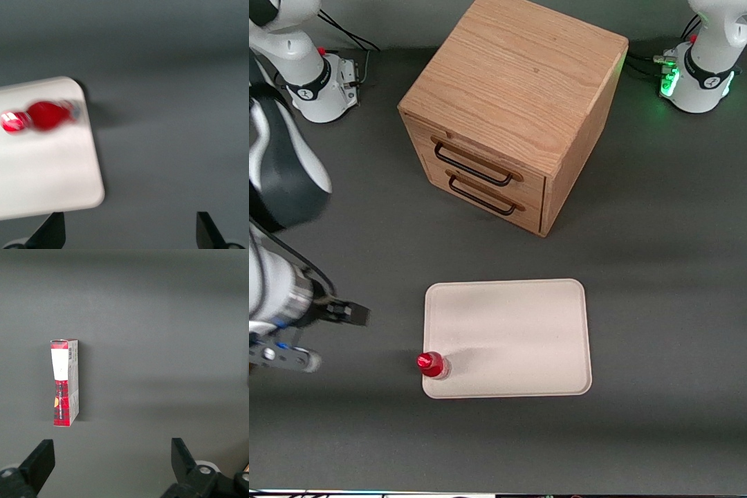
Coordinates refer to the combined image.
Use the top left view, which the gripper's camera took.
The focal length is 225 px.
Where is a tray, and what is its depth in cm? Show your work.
Position in the image: (23, 174)
Endpoints: (12, 86), (30, 216)
Size in pixels = √((30 - 12)² + (216 - 86)²) = 131 px
Actual size ≈ 27.1 cm
Distance = focal length · actual size / size in pixels = 225 · 27.1 / 131 = 46.5 cm
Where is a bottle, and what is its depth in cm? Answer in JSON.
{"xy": [46, 115], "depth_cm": 29.2}
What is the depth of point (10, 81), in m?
0.423
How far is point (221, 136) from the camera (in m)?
0.439
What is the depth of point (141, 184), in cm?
45.9
